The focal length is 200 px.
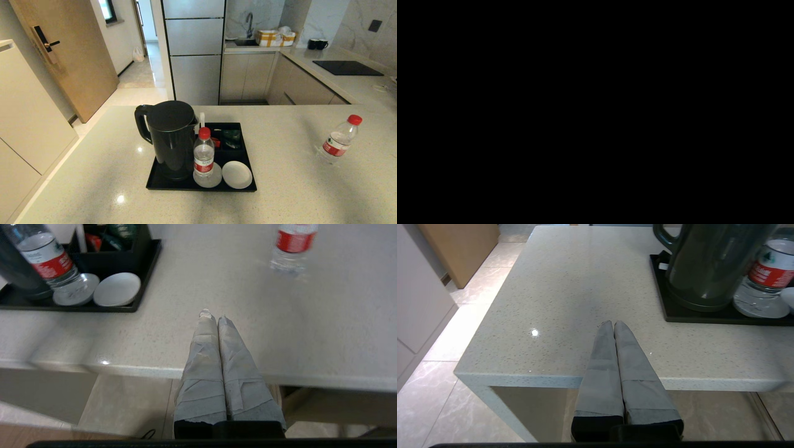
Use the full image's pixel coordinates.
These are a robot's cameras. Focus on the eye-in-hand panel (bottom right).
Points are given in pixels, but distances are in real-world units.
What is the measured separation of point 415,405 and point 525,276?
1271 millimetres

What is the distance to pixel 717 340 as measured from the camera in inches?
14.22

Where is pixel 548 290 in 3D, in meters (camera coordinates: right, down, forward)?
(-0.103, -0.109, 0.459)

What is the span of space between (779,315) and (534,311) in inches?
18.97

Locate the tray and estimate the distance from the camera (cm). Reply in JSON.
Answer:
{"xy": [707, 316], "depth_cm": 39.1}

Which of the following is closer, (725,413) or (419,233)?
(725,413)

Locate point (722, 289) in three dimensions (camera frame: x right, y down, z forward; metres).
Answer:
(0.235, -0.088, 0.366)

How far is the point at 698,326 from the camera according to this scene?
0.383 m

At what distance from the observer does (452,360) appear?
1.404 metres

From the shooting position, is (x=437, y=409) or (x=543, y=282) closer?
(x=543, y=282)

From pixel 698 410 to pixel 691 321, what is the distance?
3.226 ft

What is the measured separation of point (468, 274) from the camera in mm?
1859

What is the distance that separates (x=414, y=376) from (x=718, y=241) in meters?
1.768

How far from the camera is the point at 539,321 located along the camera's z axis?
39.4 centimetres

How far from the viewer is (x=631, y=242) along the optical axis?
2.013ft

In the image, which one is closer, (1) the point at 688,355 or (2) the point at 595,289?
(1) the point at 688,355

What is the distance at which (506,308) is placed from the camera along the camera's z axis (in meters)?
0.420

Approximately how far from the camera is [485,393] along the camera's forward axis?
369mm
